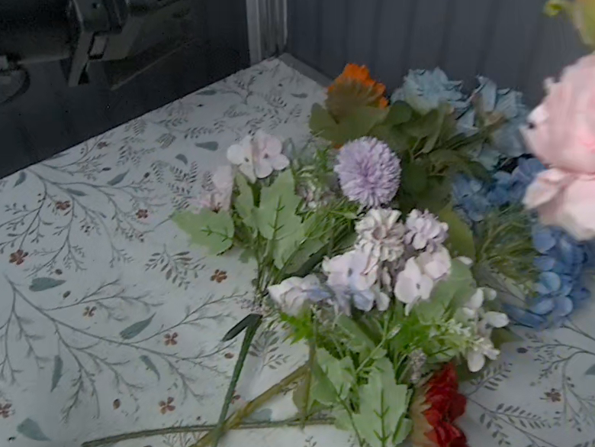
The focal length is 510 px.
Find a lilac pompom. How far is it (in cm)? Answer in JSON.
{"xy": [365, 166], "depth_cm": 45.3}
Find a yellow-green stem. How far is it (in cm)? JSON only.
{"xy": [258, 402], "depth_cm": 43.6}
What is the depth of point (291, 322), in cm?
41.1
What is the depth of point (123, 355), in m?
0.47
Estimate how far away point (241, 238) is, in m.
0.52
